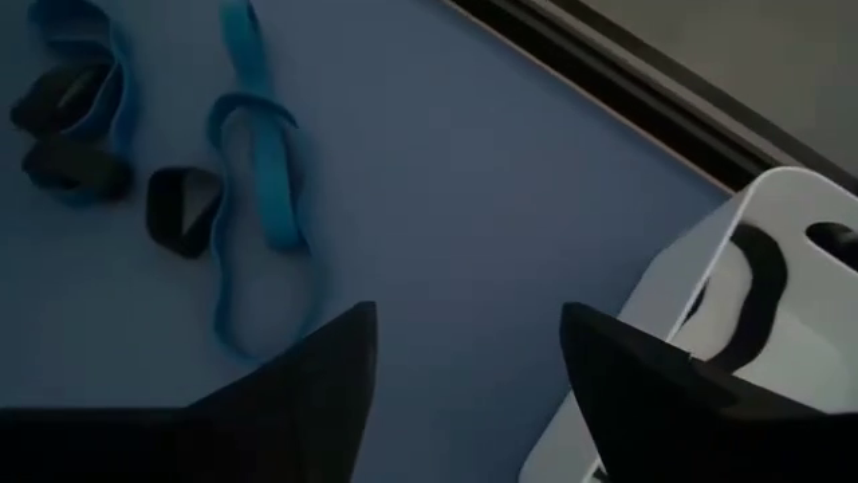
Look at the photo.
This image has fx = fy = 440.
- State whether the blue strip @ (63, 40) appears to the left or right of the gripper in the photo.
1: right
2: left
- 2
- Ignoring left and right, is the blue strip @ (63, 40) up or down from the white basket @ (806, 364) in the picture?
1: up
2: down
- 1
- Left or right: which lateral move takes the gripper away from the white basket @ (806, 364)?
1: right
2: left
- 2
- Advancing 40 cm: do the gripper fingertips pass the blue strip @ (63, 40)?
1: No
2: Yes
- 2
